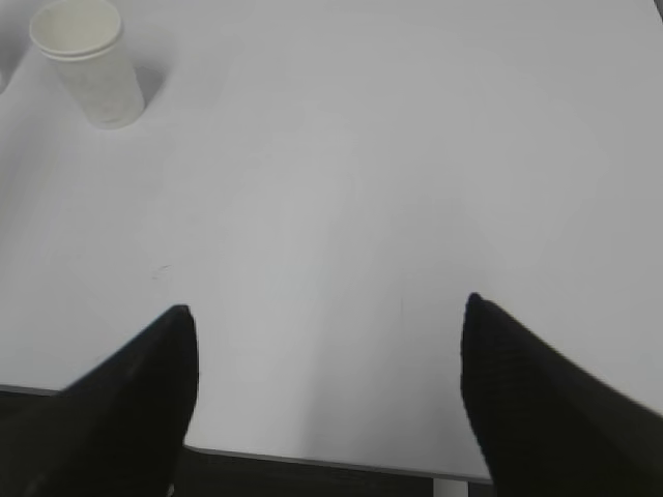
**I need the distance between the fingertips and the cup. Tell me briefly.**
Straight-line range from the fingertips to the cup: 0.369 meters.

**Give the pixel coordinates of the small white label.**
This photo doesn't show any small white label.

